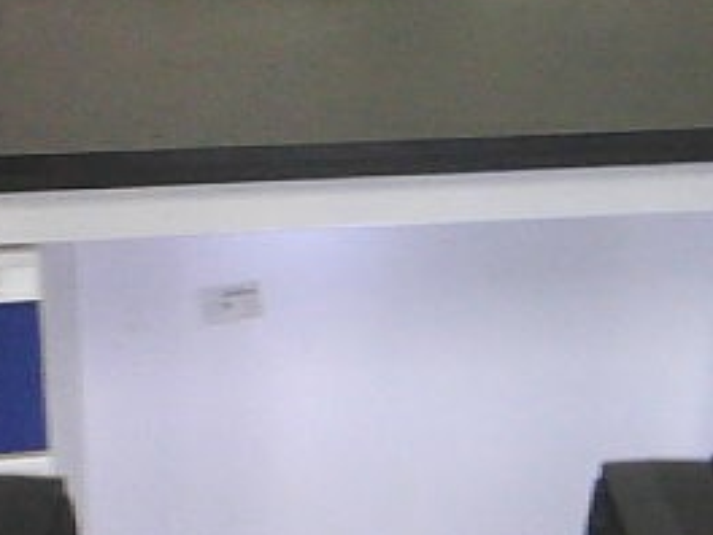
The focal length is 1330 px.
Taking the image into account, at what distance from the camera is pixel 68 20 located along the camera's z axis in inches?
40.37

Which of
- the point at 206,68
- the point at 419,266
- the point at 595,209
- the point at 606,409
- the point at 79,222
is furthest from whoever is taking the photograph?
the point at 606,409

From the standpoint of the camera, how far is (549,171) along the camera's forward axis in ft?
2.674

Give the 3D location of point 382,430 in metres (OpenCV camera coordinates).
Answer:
(0.024, 0.162, 1.322)

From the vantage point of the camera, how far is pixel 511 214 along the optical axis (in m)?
0.831

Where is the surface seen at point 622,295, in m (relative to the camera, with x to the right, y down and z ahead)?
(0.258, 0.028, 1.308)

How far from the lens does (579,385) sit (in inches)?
52.78

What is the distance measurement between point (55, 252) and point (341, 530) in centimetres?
59.0

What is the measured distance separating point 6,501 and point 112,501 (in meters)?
1.220

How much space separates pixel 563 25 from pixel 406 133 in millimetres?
293

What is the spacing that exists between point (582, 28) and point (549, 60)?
0.098m

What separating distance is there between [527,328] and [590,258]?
9.1 cm

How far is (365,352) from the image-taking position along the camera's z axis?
1282mm

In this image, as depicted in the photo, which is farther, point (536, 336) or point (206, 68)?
point (536, 336)

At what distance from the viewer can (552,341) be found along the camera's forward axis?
1316 mm

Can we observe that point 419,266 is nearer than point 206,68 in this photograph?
No

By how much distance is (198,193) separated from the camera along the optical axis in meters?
0.785

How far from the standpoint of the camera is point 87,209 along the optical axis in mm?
779

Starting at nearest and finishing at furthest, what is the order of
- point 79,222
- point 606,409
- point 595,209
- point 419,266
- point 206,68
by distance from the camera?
point 79,222 < point 595,209 < point 206,68 < point 419,266 < point 606,409

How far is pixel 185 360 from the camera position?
49.26 inches

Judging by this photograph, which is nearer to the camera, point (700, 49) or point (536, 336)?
point (700, 49)

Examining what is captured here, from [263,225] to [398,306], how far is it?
47.6 cm

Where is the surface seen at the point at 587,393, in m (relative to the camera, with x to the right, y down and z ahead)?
(0.230, 0.126, 1.347)
